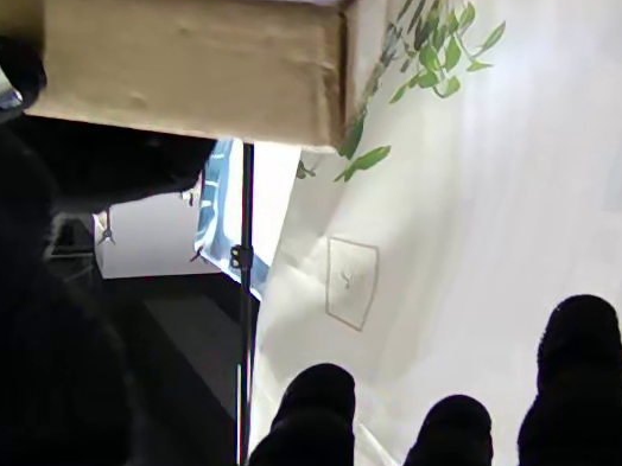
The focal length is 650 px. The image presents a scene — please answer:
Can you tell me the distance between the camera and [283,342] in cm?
109.5

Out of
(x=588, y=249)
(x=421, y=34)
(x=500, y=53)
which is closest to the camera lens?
(x=588, y=249)

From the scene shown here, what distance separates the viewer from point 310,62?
186 mm

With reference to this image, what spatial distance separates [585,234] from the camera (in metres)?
0.662

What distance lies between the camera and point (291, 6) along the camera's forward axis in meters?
0.180

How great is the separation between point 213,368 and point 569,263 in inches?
165.95

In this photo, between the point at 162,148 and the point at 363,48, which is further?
the point at 162,148

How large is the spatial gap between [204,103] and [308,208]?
0.826 metres

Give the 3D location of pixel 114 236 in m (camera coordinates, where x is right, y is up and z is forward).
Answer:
(-1.360, -0.014, 4.903)

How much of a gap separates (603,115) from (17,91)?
618 millimetres

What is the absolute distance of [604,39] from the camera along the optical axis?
66.6 centimetres

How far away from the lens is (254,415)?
3.800ft

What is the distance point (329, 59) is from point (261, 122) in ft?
0.102

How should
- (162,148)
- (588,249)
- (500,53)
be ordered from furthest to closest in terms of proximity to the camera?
(500,53) → (588,249) → (162,148)

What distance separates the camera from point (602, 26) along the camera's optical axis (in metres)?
0.665

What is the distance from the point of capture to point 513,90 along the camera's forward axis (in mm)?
744

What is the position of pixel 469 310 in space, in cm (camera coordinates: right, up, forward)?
(19.5, -9.4, 77.8)

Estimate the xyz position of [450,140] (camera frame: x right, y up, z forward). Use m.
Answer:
(0.179, 0.118, 0.809)

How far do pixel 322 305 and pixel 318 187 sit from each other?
0.180 metres

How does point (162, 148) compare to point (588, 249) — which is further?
point (588, 249)

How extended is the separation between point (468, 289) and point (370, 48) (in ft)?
2.018

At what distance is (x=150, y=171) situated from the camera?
11.12 inches

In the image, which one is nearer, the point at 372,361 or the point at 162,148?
the point at 162,148
